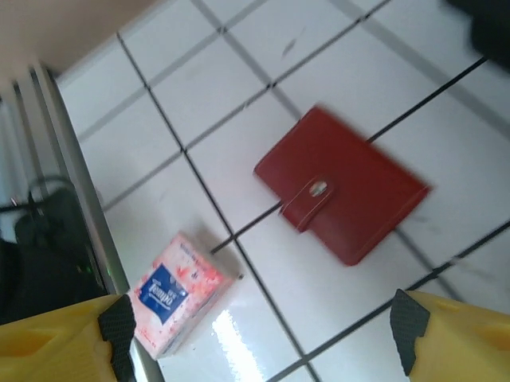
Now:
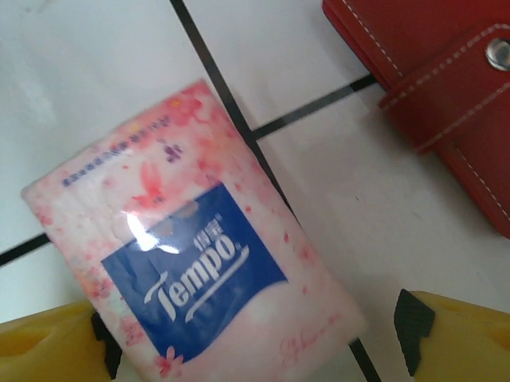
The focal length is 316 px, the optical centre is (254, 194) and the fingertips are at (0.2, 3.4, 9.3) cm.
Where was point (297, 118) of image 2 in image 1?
[251, 226]
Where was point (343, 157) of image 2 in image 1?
[272, 240]
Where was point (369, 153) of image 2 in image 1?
[282, 236]
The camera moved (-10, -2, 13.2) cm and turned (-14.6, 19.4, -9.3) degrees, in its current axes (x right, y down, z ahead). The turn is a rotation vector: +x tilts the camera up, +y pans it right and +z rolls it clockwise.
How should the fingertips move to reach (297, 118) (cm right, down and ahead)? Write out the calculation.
Same point in image 1: (251, 226)
Lens distortion: small
With the camera's turn undone = (251, 226) rotated by (14.6, -19.4, 9.3) degrees = (140, 134)
Disparity in x = 140 - 297 = -157 px
Pixels from centre = 140 - 254 = -114 px
Depth = (focal length × move right - pixels from centre × move ahead) / disparity = (316 × (-10) - (-114) × 13.2) / (-157) = (-3160 - (-1504.8)) / (-157) = -1655.2 / (-157) = 10.5 cm
Right of the camera = (x - centre x) × depth / focal length = (297 - 254) × 10.5 / 316 = 1.4 cm
Down from the camera = (y - centre y) × depth / focal length = (118 - 194) × 10.5 / 316 = -2.5 cm
From the fingertips = (right, down, depth) - fingertips = (1.4, -2.5, 10.5) - (0.2, 3.4, 9.3) = (1.2, -5.9, 1.2) cm
Is that point where the fingertips would close? no
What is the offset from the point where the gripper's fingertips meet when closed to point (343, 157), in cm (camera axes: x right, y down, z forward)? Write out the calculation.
Same point in image 1: (272, 240)
Lens distortion: small
With the camera's turn undone = (272, 240) rotated by (14.6, -19.4, 9.3) degrees = (161, 152)
Disparity in x = 161 - 343 = -182 px
Pixels from centre = 161 - 254 = -93 px
Depth = (focal length × move right - pixels from centre × move ahead) / disparity = (316 × (-10) - (-93) × 13.2) / (-182) = (-3160 - (-1227.6)) / (-182) = -1932.4 / (-182) = 10.6 cm
Right of the camera = (x - centre x) × depth / focal length = (343 - 254) × 10.6 / 316 = 3.0 cm
Down from the camera = (y - centre y) × depth / focal length = (157 - 194) × 10.6 / 316 = -1.2 cm
From the fingertips = (right, down, depth) - fingertips = (3.0, -1.2, 10.6) - (0.2, 3.4, 9.3) = (2.8, -4.6, 1.3) cm
Is that point where the fingertips would close? no
